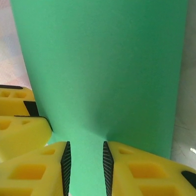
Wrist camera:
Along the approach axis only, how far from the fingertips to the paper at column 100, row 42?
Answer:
1.2 centimeters in the pointing direction.
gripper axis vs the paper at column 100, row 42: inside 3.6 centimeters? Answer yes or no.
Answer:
no
